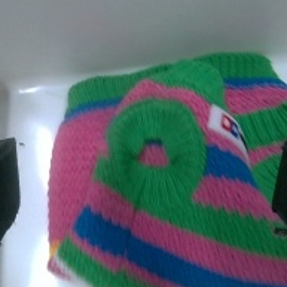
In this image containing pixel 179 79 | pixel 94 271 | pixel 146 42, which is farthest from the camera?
pixel 146 42

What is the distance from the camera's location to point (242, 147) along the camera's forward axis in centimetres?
16.5

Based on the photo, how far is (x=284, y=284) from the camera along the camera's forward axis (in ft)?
0.500

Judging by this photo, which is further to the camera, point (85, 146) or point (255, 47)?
point (255, 47)

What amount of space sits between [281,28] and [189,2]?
0.216 ft

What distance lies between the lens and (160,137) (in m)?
0.188

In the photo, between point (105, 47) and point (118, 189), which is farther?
point (105, 47)

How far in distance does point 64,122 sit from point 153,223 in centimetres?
8.5

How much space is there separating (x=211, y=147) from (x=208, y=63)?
8.1cm

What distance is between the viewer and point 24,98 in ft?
0.715

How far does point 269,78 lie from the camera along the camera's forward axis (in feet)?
0.686

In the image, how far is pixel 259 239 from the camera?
0.153 metres

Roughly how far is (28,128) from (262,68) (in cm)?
15.7

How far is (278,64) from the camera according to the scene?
22.7 cm

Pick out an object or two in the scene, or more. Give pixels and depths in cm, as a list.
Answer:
- knitted hat (186, 188): 16.4 cm

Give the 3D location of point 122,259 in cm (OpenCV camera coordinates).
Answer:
(-1.1, 5.7, 15.8)

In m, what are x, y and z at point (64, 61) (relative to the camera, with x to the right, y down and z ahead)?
(-0.052, -0.053, 0.207)

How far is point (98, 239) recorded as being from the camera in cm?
15.6
